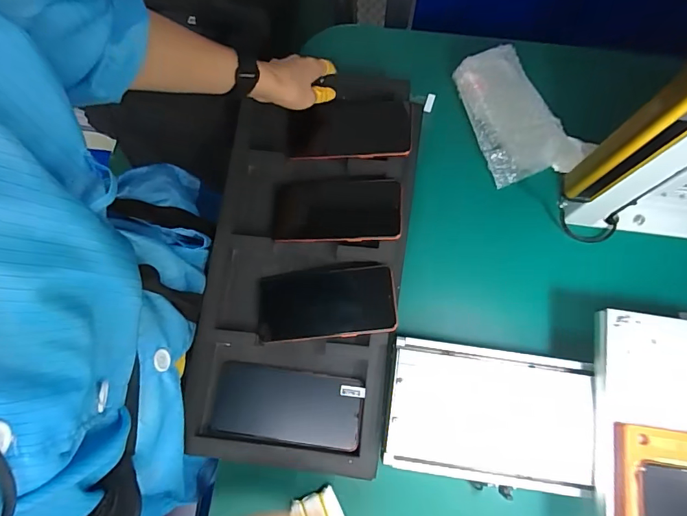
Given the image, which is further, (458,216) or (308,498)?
(458,216)

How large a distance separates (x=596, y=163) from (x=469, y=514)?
39.5 centimetres

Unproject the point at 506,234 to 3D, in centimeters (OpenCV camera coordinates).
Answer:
(21.8, -3.2, 57.7)

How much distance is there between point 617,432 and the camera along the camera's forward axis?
394mm

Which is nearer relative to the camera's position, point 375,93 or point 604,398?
point 604,398

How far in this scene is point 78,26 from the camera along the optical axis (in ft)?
0.831

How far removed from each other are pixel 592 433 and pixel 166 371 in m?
0.416

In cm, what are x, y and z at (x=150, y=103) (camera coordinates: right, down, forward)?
(-27.3, -21.8, 61.0)

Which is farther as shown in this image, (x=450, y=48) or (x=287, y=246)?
(x=450, y=48)

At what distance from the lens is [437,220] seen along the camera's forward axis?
60.5cm

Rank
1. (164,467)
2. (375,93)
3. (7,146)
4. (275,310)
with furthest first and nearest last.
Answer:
(275,310) > (375,93) > (164,467) > (7,146)

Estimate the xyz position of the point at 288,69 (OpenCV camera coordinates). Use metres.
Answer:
(-0.064, -0.219, 0.502)

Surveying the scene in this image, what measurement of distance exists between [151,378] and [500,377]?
0.341 meters

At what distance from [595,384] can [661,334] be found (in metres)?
0.078

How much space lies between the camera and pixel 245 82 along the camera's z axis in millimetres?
453

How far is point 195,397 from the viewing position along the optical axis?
0.486 meters

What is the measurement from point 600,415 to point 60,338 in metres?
0.468

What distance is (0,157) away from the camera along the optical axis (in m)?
0.170

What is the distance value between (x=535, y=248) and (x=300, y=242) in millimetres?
307

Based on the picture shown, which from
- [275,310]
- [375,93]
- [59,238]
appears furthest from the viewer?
[275,310]

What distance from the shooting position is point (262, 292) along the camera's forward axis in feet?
2.058

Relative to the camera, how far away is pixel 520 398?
1.467ft

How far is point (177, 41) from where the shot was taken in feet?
1.280
